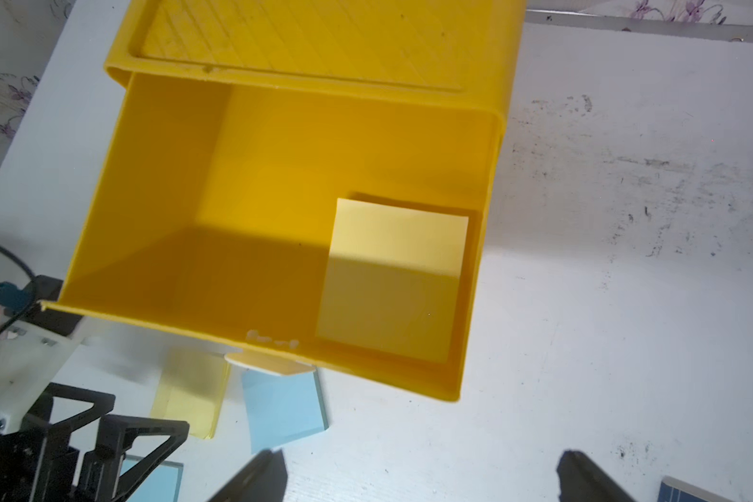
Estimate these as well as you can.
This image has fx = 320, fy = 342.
Does the yellow sticky note seen at <396, 256> span more than 5 inches in width?
[A] Yes [B] No
B
Would a robot that picked up the blue note seen at <284, 405> and carried it to the yellow sticky note seen at <396, 256> need to move it farther from the camera or closer to the camera?
[A] closer [B] farther
A
Judging by the image, which way, down or up, should the yellow sticky note seen at <396, 256> go to reach the blue note seen at <284, 405>?
[A] up [B] down
B
